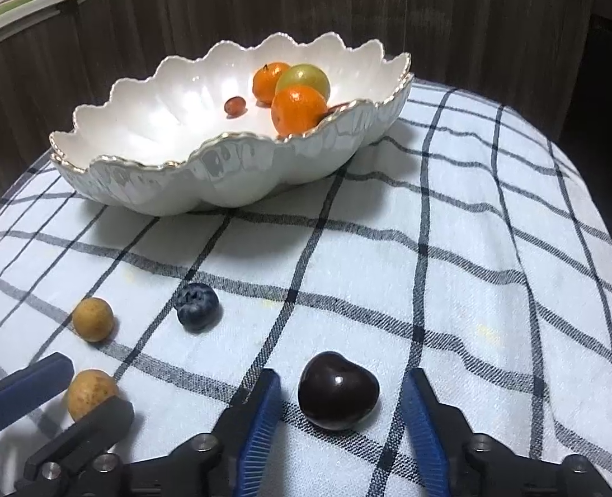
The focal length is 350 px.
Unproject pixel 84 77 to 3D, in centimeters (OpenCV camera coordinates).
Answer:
(-73.7, -57.7, 85.9)

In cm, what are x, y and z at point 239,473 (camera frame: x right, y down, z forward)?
(-1.7, 5.1, 6.6)

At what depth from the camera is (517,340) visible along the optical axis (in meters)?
0.118

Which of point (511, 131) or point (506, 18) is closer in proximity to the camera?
point (511, 131)

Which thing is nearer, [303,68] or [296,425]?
[296,425]

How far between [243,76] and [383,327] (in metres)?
0.320

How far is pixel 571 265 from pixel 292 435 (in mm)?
167

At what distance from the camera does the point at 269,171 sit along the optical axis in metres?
0.165

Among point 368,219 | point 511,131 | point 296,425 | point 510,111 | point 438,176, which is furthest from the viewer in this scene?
point 510,111

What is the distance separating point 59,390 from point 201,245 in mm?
114

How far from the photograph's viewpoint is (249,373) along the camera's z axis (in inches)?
5.27

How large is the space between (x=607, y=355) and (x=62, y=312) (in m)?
0.292

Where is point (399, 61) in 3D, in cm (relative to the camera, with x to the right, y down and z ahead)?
(6.9, -15.0, 23.7)

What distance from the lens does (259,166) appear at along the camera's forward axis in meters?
0.157

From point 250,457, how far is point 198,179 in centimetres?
12.2

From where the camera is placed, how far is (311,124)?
0.238 meters

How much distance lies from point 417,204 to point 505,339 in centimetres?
10.1

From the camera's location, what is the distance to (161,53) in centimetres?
79.7

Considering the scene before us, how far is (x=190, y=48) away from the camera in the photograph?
0.777 meters

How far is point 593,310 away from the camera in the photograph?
0.125 meters

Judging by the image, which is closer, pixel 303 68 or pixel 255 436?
pixel 255 436

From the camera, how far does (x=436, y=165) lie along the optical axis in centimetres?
23.1

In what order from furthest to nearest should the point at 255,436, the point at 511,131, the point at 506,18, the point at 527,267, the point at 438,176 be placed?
1. the point at 506,18
2. the point at 511,131
3. the point at 438,176
4. the point at 527,267
5. the point at 255,436
